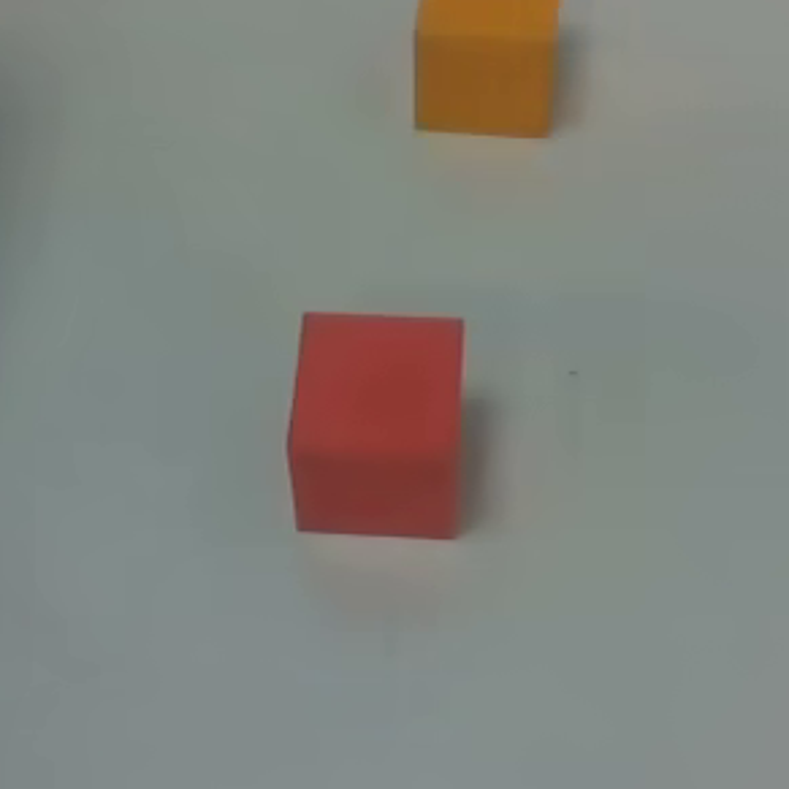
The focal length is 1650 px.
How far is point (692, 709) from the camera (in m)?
0.382
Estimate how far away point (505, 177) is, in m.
0.490
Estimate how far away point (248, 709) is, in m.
0.385
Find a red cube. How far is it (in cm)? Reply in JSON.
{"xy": [372, 440], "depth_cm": 38.5}
